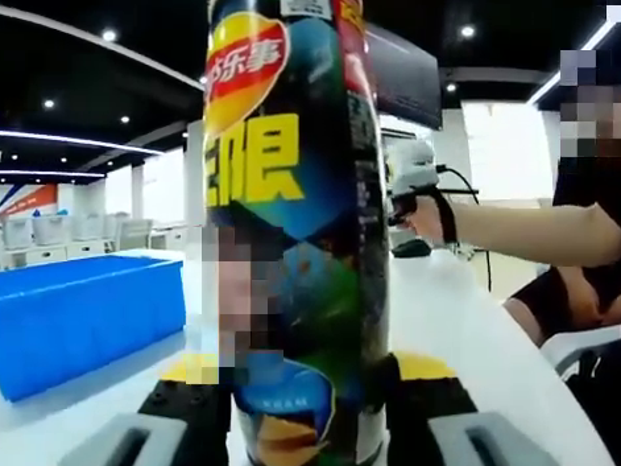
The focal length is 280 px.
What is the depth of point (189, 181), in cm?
453.8
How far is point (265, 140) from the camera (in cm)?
6.3
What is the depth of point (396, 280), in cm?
41.4
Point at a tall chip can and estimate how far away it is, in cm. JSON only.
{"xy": [294, 172], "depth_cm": 6.3}
